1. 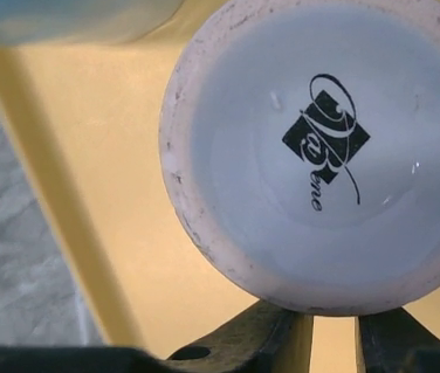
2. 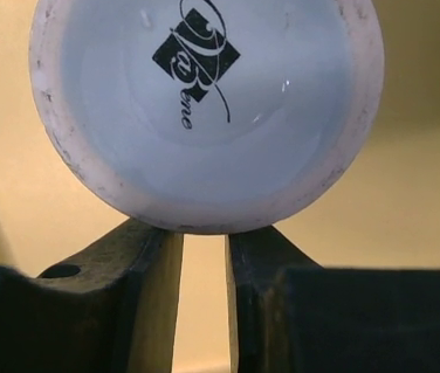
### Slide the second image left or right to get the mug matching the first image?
right

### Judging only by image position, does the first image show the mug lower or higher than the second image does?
lower

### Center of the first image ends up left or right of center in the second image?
left

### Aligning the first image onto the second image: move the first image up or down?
up

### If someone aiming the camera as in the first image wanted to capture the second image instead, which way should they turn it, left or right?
right

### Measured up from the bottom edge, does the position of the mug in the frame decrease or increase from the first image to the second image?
increase

